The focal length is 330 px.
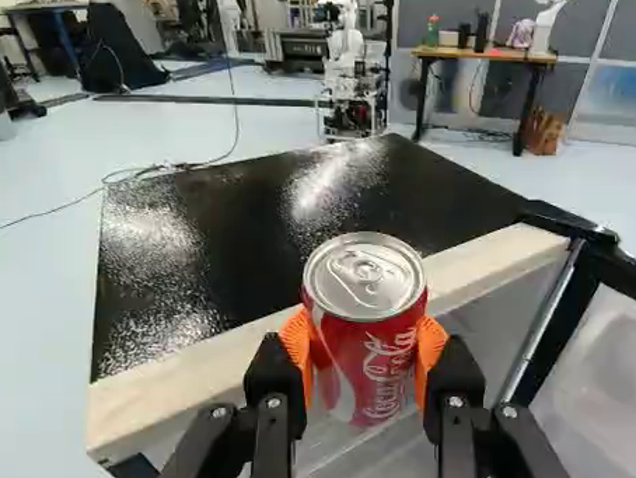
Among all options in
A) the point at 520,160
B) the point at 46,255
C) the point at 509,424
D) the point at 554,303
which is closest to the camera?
the point at 509,424

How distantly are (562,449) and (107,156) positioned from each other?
3461 millimetres

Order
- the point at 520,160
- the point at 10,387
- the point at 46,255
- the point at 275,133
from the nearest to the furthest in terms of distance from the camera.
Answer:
the point at 10,387, the point at 46,255, the point at 520,160, the point at 275,133

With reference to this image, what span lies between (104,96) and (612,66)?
573.2 cm

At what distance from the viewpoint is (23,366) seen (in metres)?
1.269

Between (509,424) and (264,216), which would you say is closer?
(509,424)

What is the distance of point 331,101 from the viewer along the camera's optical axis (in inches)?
121.30

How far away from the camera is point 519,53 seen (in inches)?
96.93

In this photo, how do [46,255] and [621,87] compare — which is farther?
[621,87]

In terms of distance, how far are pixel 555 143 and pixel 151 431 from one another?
3354mm

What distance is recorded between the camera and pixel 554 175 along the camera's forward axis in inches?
93.00

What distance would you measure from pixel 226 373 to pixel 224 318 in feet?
0.186

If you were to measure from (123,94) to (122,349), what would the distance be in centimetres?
557.1

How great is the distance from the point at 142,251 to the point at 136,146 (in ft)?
10.630

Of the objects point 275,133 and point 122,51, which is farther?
point 122,51

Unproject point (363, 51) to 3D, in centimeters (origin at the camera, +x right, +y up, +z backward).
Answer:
(36.7, 147.6, -274.5)

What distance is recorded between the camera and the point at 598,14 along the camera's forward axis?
249.2cm

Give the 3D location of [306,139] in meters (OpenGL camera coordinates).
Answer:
(-0.099, 0.905, -3.220)

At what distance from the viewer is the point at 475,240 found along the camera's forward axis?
13.04 inches

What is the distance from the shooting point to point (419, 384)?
153 mm

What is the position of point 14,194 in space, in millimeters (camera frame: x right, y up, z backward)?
(-1979, 283, -2511)

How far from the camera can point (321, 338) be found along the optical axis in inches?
5.62

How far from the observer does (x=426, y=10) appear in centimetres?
297.8
